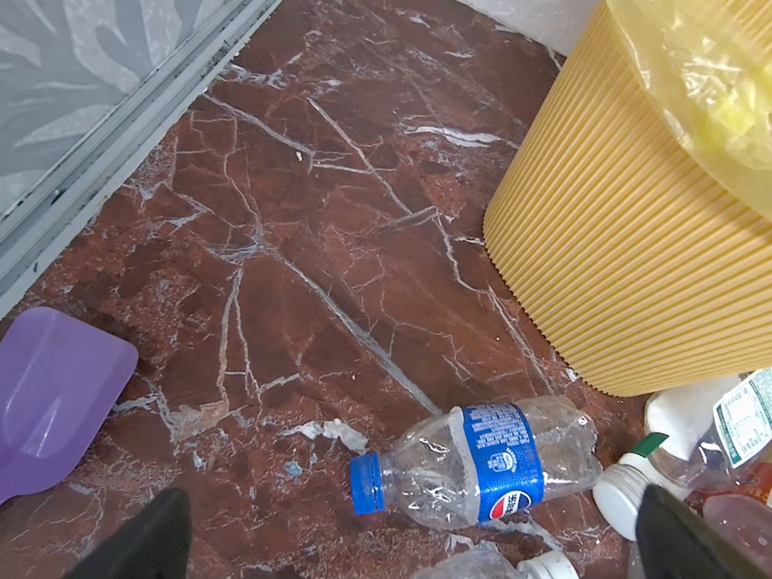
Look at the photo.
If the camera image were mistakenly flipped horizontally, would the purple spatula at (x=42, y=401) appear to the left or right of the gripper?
right

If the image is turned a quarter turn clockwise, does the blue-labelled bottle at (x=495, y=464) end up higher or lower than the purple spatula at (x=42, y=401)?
lower

